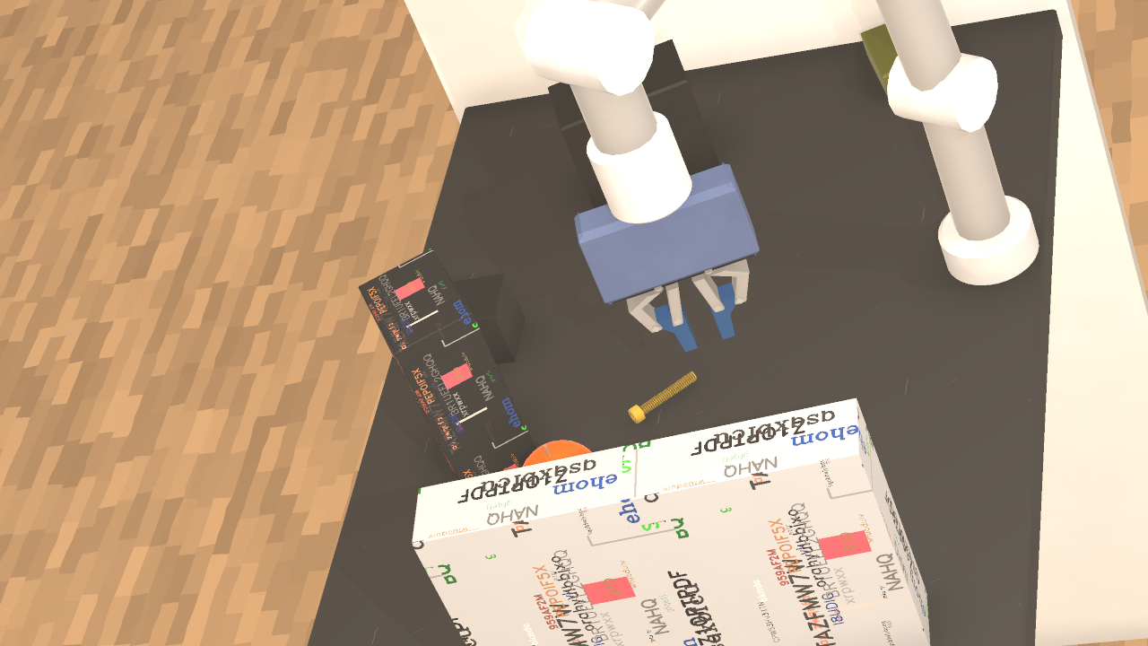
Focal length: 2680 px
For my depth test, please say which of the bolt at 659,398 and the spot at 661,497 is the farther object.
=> It would be the bolt at 659,398.
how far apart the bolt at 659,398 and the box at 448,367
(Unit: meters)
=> My estimate is 0.2 m.
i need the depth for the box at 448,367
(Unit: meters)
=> Roughly 1.9 m from the viewpoint.
